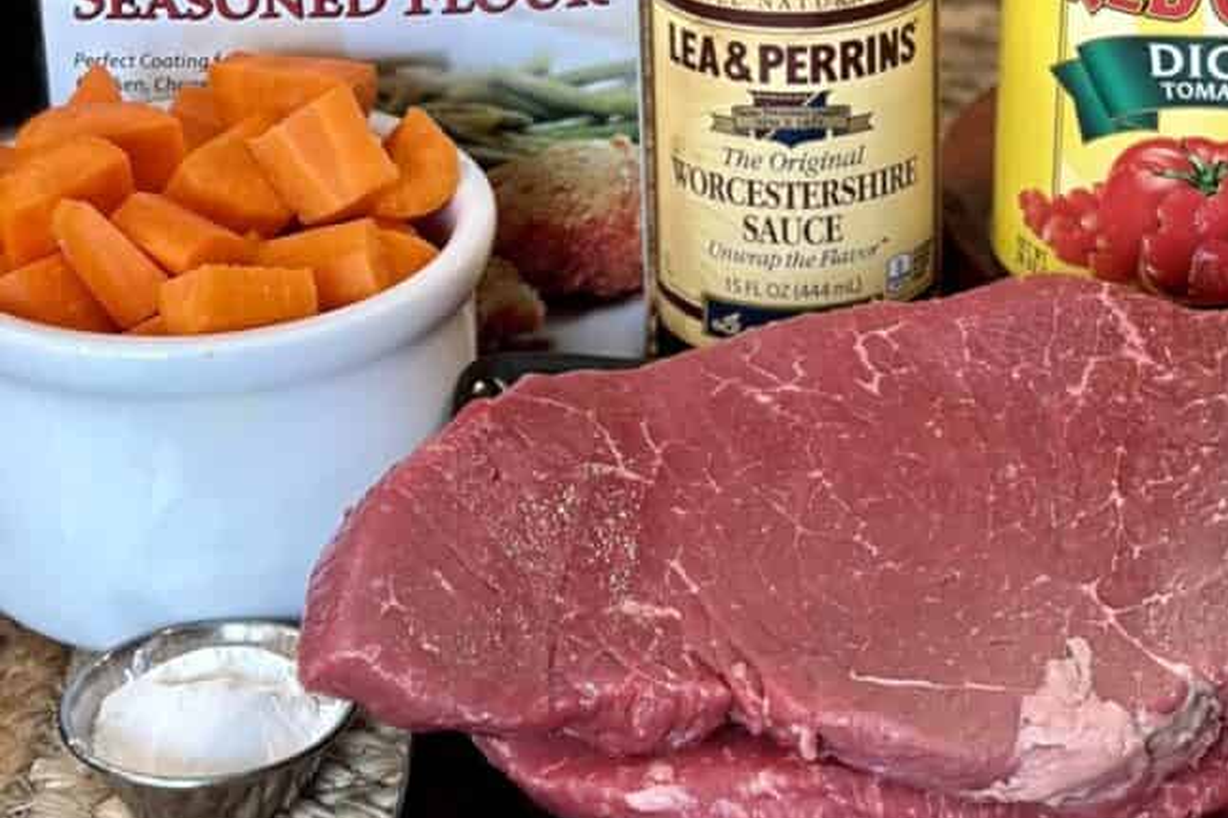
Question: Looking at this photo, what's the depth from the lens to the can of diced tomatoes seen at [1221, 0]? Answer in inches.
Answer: 37.0

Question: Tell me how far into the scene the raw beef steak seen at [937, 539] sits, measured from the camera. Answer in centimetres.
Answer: 87.1

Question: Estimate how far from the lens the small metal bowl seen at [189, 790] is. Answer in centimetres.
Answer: 86.5

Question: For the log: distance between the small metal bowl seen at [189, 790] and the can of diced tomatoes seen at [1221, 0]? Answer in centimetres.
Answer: 27.1

